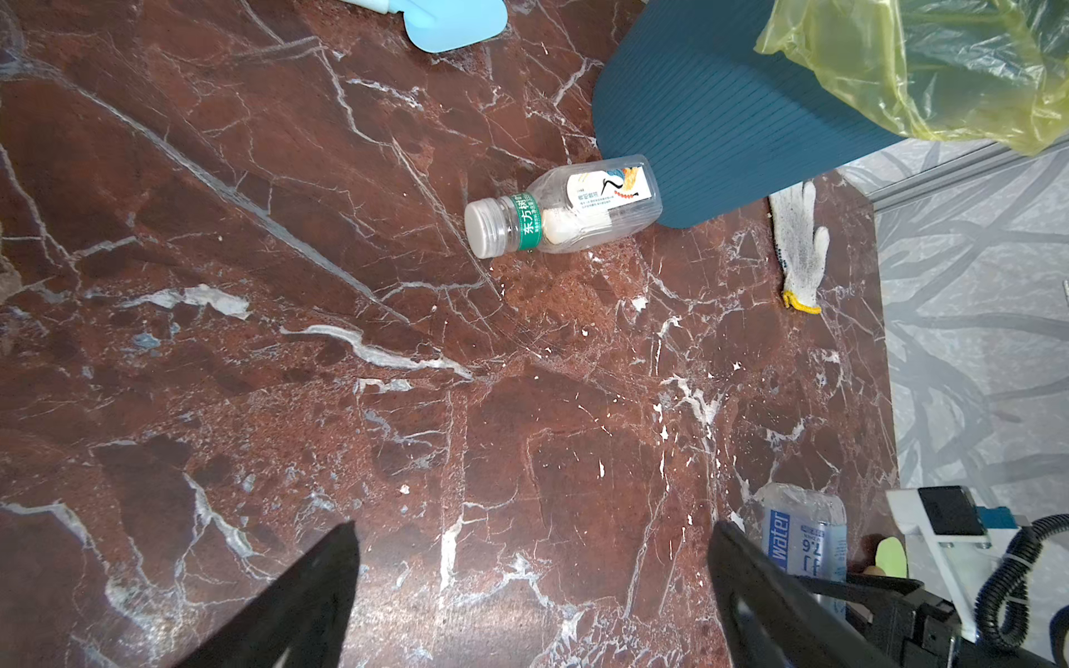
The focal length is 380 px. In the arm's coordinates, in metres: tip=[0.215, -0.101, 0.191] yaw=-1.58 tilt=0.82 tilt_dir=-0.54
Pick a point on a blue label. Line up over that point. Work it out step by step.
Blue label: at (781, 520)
Spot straight below the gripper: (396, 470)
Offset right in the picture ≈ 0.393 m
Offset up in the picture ≈ -0.068 m
Picture right, in the arm's axes = (cos(yaw), sin(yaw)) = (cos(-1.58), sin(-1.58)) = (-0.009, -1.000)
Picture up, in the arm's axes = (-sin(yaw), cos(yaw)) = (1.000, -0.009)
Move = offset right × picture right + offset up × picture up = 0.393 × (-0.009, -1.000) + (-0.068) × (1.000, -0.009) = (-0.072, -0.392) m
Goal = tip + move = (0.215, -0.101) + (-0.072, -0.392) = (0.143, -0.493) m
Length of the move = √((-0.072)² + (-0.392)²) = 0.399 m
Lined up before moving (within 0.02 m)? 0.399 ≥ 0.02, so no
